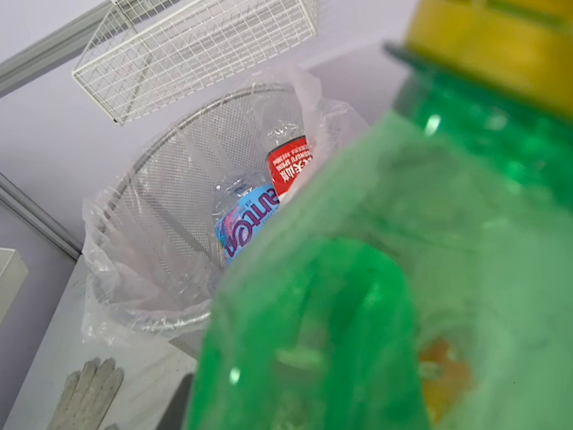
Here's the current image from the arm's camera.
I'd like to know which is nearer the camera: the spot at (174, 334) or the spot at (1, 397).
the spot at (174, 334)
I'd like to know which is nearer the camera: the spot at (172, 263) or the spot at (284, 370).
the spot at (284, 370)
I'd like to know which is nearer the camera: the spot at (251, 209) or the spot at (129, 425).
the spot at (251, 209)
Camera distance of the spot at (217, 153)?
about 504 mm
